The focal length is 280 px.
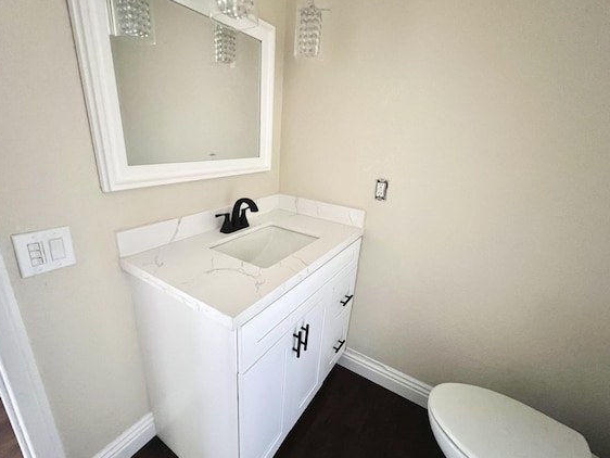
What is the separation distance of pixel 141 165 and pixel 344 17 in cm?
110

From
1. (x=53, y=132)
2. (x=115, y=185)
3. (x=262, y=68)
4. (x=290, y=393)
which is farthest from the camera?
(x=262, y=68)

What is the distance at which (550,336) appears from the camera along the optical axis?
1.14 metres

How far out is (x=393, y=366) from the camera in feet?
5.11

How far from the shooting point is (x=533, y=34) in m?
0.98

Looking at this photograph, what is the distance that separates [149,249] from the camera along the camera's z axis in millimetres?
1060

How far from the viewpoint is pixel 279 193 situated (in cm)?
173

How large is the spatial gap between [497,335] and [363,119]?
1.15m

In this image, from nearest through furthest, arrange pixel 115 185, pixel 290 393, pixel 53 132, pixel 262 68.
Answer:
pixel 53 132, pixel 115 185, pixel 290 393, pixel 262 68

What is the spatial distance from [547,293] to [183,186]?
1.52m

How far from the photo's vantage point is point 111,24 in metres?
0.82

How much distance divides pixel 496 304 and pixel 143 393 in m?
1.58

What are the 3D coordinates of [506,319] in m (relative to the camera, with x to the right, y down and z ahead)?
(0.86, 0.39, 1.22)

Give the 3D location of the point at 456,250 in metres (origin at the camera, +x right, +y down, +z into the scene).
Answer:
(0.67, 0.10, 1.26)

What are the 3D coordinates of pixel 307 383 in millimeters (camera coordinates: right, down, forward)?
(9, 712, 1268)

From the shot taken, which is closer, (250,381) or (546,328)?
(250,381)

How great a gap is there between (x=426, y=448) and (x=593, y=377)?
2.43ft

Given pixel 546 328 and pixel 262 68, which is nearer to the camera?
pixel 546 328

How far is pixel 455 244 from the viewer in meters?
1.26

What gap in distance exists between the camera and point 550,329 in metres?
1.14

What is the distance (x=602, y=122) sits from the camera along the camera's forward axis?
94cm

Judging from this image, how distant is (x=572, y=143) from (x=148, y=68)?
149cm
